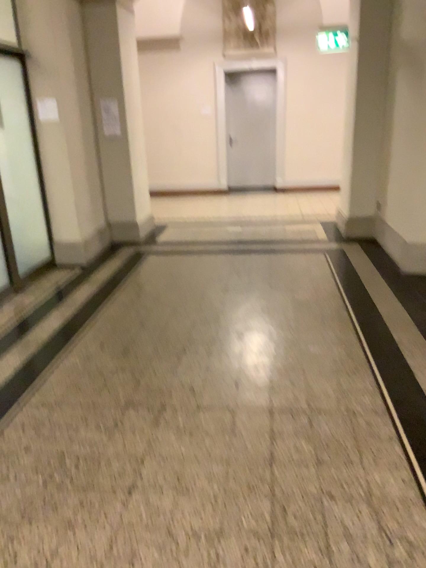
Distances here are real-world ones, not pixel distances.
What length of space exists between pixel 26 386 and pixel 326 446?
74.1 inches

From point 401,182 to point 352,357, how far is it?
2.50m

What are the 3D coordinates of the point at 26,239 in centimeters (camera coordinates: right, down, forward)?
(-182, -37, 465)

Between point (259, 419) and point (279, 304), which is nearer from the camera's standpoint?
point (259, 419)

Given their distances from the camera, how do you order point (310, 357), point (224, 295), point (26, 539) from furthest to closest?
point (224, 295)
point (310, 357)
point (26, 539)

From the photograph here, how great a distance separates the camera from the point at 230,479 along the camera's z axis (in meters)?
2.13

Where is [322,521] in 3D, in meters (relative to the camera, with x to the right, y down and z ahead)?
(0.44, 0.97, 1.88)

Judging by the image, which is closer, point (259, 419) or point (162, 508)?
point (162, 508)

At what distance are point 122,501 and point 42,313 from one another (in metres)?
2.60

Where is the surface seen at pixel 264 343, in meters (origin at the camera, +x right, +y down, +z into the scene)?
(0.38, 0.48, 3.43)

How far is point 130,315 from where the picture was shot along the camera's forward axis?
409 cm

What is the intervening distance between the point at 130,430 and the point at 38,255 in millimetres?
2902

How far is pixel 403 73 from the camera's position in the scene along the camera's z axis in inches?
187

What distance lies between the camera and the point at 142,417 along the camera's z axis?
2.62 m

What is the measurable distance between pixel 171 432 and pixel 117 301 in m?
2.13

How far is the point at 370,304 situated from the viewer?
4.06 m

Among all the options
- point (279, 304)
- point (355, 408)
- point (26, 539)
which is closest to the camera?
point (26, 539)

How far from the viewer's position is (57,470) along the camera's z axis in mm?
2240

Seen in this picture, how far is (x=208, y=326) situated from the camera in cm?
379

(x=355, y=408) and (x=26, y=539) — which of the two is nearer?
(x=26, y=539)

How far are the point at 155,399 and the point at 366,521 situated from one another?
1340mm

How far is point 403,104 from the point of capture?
478cm

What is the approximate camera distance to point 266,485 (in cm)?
208
